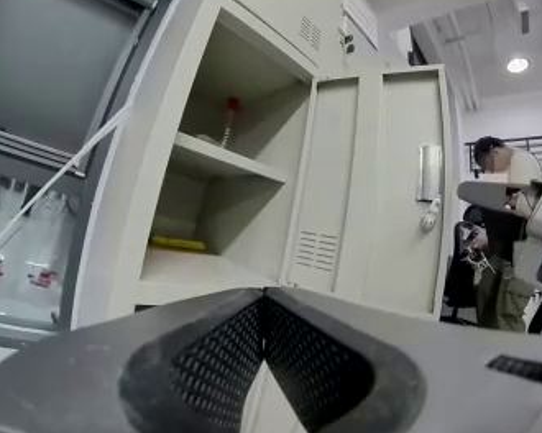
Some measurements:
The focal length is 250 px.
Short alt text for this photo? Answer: Gripper facing an open locker
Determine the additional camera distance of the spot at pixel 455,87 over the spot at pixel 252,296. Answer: Roughly 446.2 cm.
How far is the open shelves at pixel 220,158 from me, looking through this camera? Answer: The open shelves at pixel 220,158 sits about 39.4 cm away.
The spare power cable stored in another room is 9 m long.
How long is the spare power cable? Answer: The spare power cable is 9 m long.
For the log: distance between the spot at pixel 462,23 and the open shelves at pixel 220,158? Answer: Roughly 554.6 cm.
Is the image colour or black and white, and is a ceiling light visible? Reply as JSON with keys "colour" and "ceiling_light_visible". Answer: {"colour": true, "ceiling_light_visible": true}
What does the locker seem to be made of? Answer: Painted metal
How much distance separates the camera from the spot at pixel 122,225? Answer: Looks like 28.0 cm.
